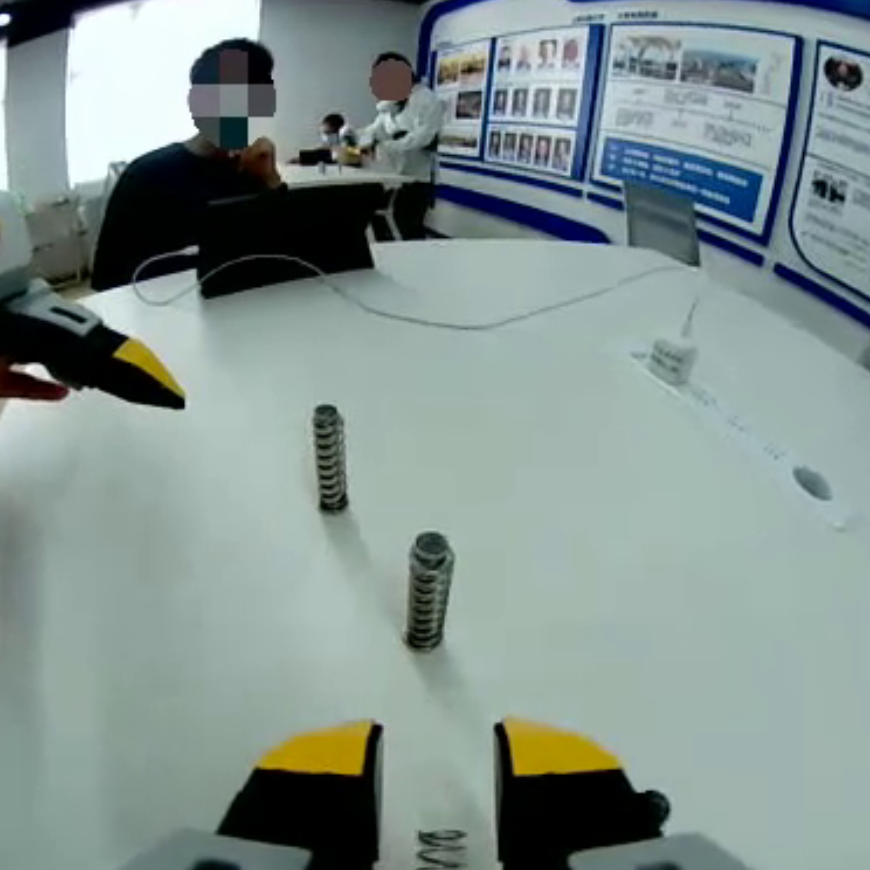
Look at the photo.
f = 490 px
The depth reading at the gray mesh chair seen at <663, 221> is 63 inches.
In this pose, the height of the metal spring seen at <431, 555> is 2 inches.
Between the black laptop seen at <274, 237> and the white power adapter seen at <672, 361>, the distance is 18 inches.
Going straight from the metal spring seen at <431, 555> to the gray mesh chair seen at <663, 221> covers 79 inches.
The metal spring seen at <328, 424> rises 2 inches from the tabletop.
